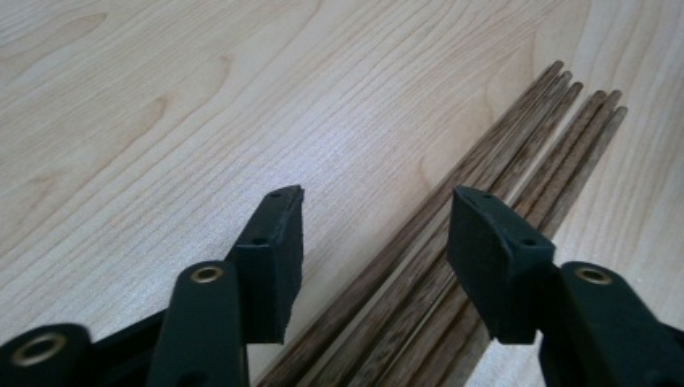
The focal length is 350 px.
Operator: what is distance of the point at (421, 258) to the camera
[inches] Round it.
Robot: 5 in.
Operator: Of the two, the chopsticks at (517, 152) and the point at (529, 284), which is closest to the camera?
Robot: It looks like the point at (529, 284) is nearer.
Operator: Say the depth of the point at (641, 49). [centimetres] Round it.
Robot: The point at (641, 49) sits about 19 cm away.
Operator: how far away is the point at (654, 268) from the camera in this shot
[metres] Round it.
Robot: I'd say 0.13 m.
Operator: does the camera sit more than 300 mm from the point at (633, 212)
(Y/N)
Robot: N
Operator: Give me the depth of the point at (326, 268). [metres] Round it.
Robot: Approximately 0.12 m.
